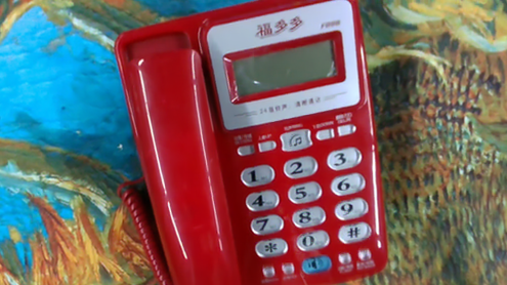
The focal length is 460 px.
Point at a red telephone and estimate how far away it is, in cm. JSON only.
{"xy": [245, 77], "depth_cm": 30.3}
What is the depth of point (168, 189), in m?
0.305
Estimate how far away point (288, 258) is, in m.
0.341
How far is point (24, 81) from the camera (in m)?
0.367
